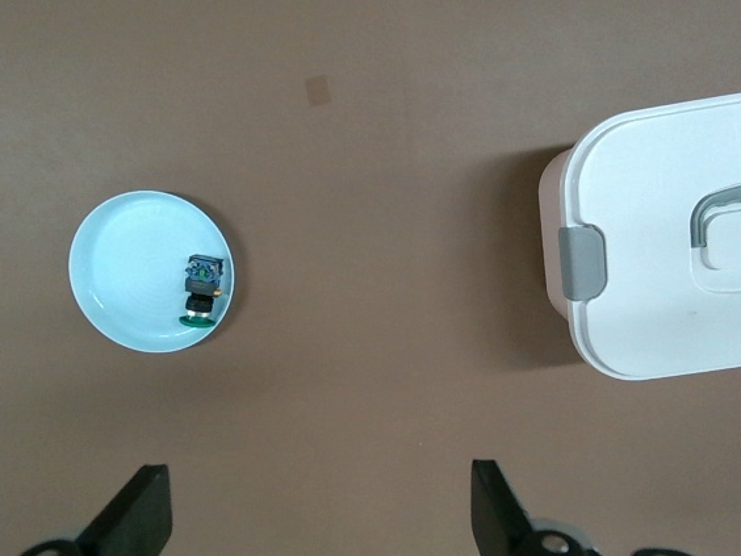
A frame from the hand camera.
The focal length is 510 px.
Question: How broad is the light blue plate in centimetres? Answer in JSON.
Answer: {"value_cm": 18.5}

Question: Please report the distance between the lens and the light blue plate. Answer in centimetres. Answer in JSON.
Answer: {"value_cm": 58.3}

